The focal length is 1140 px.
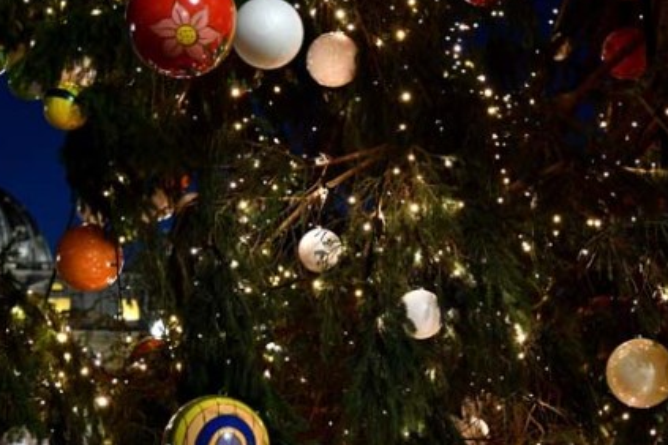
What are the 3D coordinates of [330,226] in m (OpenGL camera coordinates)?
(-0.01, -0.02, -4.98)

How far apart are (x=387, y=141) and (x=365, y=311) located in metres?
0.77

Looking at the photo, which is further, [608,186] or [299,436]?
[608,186]

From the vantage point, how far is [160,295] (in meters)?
4.13

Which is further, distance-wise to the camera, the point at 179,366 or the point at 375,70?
the point at 375,70

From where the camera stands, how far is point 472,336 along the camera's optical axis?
4361 mm

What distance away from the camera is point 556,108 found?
17.5ft

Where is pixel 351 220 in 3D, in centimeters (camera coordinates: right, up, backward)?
(7, 1, -466)

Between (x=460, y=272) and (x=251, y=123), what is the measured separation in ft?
3.78

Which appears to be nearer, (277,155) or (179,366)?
(179,366)

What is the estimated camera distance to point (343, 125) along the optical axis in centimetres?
505

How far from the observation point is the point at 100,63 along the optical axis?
347 centimetres

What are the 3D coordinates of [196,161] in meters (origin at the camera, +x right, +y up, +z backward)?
(-0.44, 0.19, -3.64)

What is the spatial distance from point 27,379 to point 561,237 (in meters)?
2.41

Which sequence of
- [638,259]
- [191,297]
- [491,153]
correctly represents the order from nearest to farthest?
[191,297]
[638,259]
[491,153]

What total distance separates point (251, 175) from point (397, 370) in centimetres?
118

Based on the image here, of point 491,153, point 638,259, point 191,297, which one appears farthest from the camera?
point 491,153

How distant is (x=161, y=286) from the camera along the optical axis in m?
3.72

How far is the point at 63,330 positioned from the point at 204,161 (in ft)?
2.50

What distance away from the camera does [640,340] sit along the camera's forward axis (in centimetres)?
369

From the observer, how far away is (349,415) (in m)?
4.03

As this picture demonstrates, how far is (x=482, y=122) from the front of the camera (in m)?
4.80

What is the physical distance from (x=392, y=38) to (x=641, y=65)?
3.90 feet
